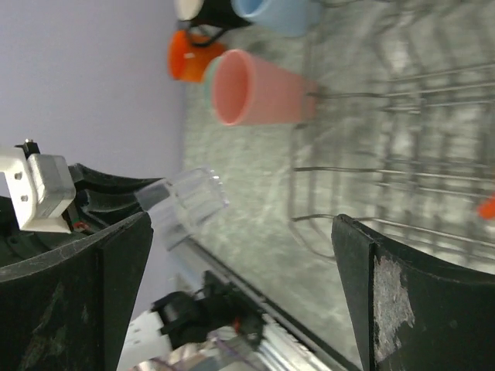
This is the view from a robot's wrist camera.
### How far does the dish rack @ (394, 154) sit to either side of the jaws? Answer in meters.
0.160 right

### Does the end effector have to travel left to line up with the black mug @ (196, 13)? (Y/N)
Y

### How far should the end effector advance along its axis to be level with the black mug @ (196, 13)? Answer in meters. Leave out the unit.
0.397

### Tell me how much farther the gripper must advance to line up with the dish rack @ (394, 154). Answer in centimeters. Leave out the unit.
15.8

